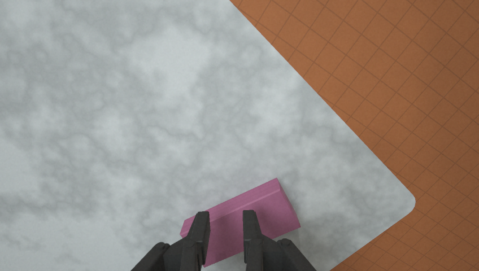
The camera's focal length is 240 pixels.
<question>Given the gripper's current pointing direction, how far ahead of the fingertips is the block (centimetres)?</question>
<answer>The block is 2.5 cm ahead.</answer>
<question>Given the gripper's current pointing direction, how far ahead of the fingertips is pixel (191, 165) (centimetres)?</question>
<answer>Pixel (191, 165) is 4.4 cm ahead.</answer>
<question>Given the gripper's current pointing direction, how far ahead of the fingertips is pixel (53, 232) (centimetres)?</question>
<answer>Pixel (53, 232) is 4.8 cm ahead.</answer>
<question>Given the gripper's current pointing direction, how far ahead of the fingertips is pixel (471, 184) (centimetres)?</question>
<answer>Pixel (471, 184) is 4.2 cm ahead.</answer>
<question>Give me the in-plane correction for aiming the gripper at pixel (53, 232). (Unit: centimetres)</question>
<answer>Roughly 15.7 cm left and 4.6 cm down.</answer>
